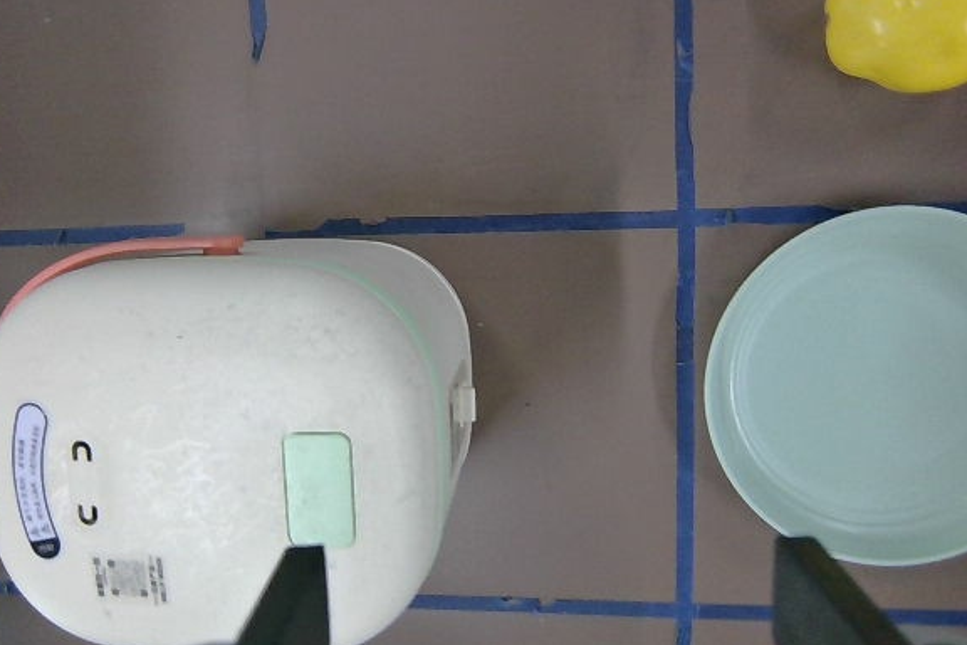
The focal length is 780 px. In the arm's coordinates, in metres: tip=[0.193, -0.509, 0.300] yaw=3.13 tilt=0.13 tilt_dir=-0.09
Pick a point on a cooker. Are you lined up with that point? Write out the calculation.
Cooker: pixel (200, 430)
Where the gripper would land: (575, 334)
Offset right in the image ≈ -0.137 m
Offset up in the image ≈ -0.008 m
Image right, in the arm's axes = (cos(yaw), sin(yaw)) = (cos(3.13), sin(3.13)) = (-1.000, 0.012)
Image up, in the arm's axes = (-sin(yaw), cos(yaw)) = (-0.012, -1.000)
Move = offset right · image right + offset up · image up = -0.137 · (-1.000, 0.012) + (-0.008) · (-0.012, -1.000) = (0.137, 0.006) m
Target = tip + move = (0.193, -0.509) + (0.137, 0.006) = (0.330, -0.503) m
Length of the move = √(0.137² + 0.006²) = 0.137 m
Lined up (within 0.02 m)? 0.137 ≥ 0.02, so no
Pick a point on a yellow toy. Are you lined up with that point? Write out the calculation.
Yellow toy: pixel (922, 14)
Where the gripper would land: (575, 334)
Offset right in the image ≈ 0.168 m
Offset up in the image ≈ 0.164 m
Image right, in the arm's axes = (cos(yaw), sin(yaw)) = (cos(3.13), sin(3.13)) = (-1.000, 0.012)
Image up, in the arm's axes = (-sin(yaw), cos(yaw)) = (-0.012, -1.000)
Move = offset right · image right + offset up · image up = 0.168 · (-1.000, 0.012) + 0.164 · (-0.012, -1.000) = (-0.170, -0.162) m
Target = tip + move = (0.193, -0.509) + (-0.170, -0.162) = (0.023, -0.671) m
Length of the move = √((-0.170)² + (-0.162)²) = 0.235 m
Lined up (within 0.02 m)? 0.235 ≥ 0.02, so no
